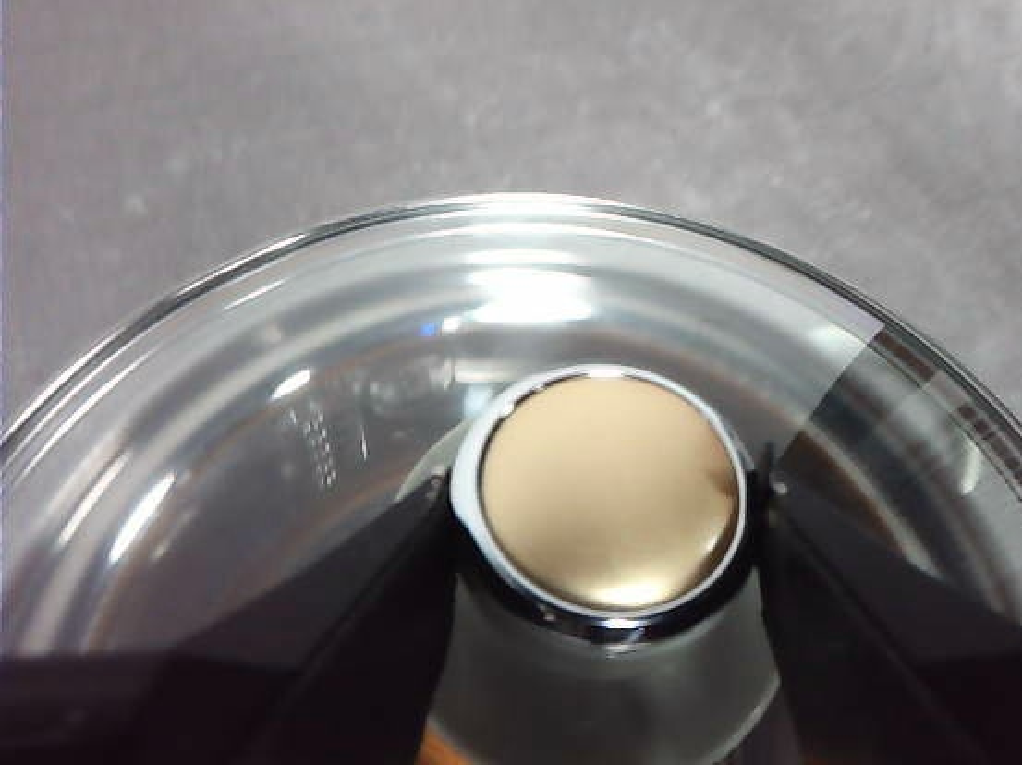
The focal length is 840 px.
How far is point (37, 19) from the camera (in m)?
0.50
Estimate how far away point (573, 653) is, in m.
0.11
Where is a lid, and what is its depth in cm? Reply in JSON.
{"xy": [219, 442], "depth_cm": 19.7}
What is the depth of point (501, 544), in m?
0.11
